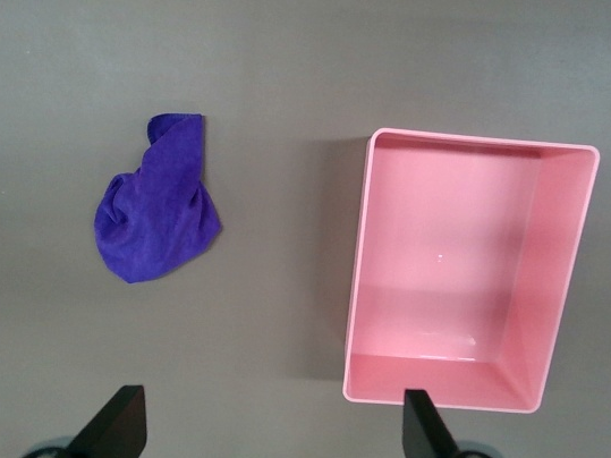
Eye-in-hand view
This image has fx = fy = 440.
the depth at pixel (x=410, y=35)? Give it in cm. 52.5 centimeters
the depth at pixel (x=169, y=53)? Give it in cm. 53.4 centimeters
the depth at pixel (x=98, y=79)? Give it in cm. 54.1 centimeters
